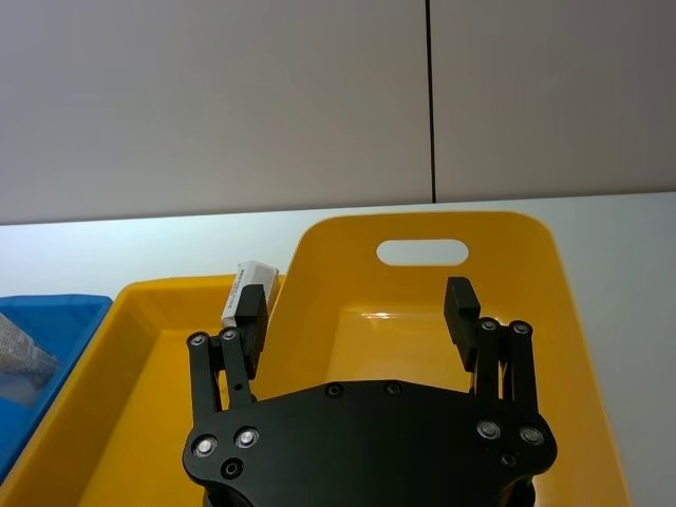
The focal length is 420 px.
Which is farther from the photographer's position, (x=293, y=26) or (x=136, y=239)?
(x=136, y=239)

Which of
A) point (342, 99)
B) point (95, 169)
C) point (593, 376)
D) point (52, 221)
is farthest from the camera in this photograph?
point (52, 221)

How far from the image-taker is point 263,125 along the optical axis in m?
0.496

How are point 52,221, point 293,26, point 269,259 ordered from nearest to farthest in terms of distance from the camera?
point 293,26 → point 269,259 → point 52,221

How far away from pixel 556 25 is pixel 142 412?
52.5 centimetres

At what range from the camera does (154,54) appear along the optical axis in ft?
1.481

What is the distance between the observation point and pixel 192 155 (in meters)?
0.542

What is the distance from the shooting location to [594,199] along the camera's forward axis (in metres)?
0.505

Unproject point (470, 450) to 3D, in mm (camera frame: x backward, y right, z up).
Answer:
(-103, 33, -49)

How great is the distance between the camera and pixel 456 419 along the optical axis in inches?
4.35

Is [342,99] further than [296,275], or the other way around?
[342,99]

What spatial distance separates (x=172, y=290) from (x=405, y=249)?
264 mm

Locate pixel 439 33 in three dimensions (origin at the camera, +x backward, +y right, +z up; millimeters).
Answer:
(-396, 97, 211)

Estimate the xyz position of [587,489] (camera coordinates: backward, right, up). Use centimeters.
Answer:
(-21.9, 13.2, -12.7)

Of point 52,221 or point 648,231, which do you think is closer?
point 648,231

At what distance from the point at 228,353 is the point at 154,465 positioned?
0.276 meters

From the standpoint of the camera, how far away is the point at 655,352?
0.363m

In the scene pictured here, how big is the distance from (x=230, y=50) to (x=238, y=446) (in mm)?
432

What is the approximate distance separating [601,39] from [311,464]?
44.7 cm

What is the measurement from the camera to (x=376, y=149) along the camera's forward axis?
49.8 cm

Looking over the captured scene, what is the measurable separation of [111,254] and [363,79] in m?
0.410

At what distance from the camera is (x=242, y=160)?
535 mm

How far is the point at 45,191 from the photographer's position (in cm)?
62.5
